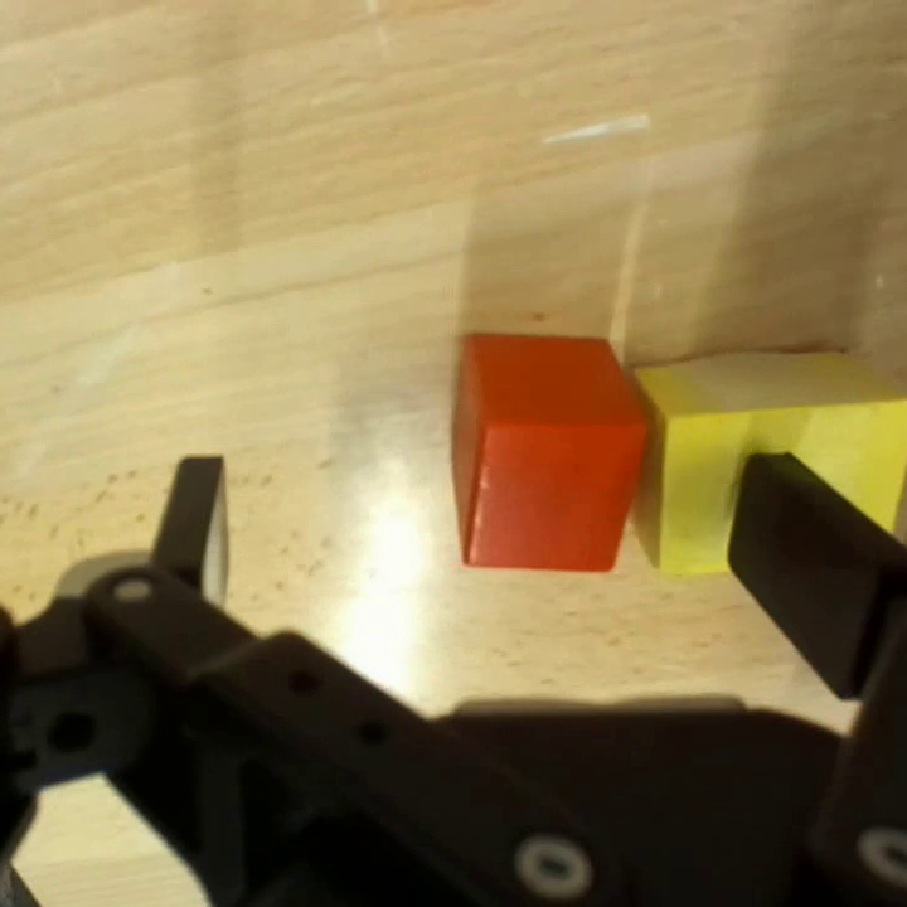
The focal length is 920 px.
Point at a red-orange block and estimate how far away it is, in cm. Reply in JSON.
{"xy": [549, 423], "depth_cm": 15.0}
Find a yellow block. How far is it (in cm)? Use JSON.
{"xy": [801, 405], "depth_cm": 14.8}
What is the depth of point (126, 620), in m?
0.11
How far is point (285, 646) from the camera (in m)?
0.09
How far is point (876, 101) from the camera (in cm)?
15.3
